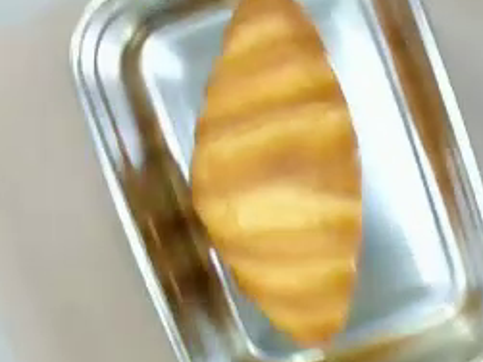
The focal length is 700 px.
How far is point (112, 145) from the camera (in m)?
0.256
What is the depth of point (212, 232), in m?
0.270
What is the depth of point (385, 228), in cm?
30.1
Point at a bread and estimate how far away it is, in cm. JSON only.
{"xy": [276, 153], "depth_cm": 25.1}
